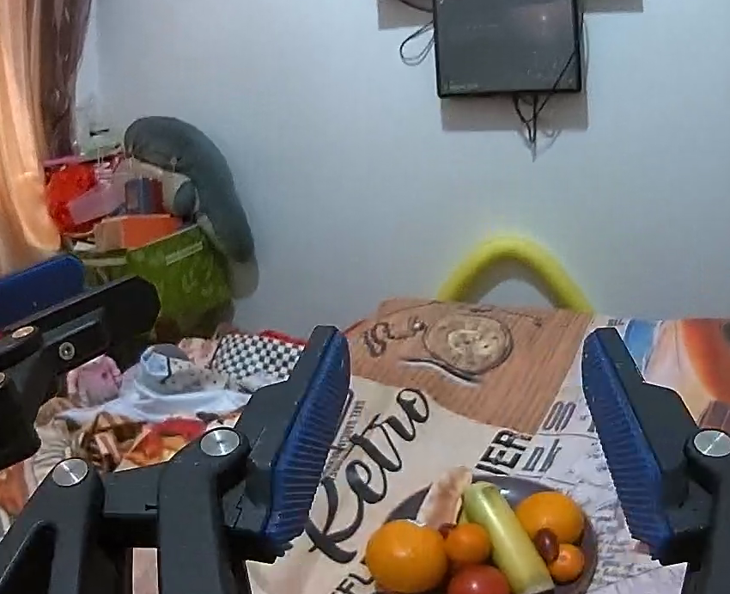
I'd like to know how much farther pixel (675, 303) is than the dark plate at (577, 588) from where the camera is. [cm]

98 centimetres

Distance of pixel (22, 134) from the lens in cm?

154 centimetres

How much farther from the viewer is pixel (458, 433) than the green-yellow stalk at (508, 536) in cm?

22 centimetres

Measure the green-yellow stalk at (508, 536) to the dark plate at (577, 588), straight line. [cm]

7 centimetres

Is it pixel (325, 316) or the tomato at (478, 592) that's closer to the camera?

the tomato at (478, 592)

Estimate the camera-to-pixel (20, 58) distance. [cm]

149 centimetres

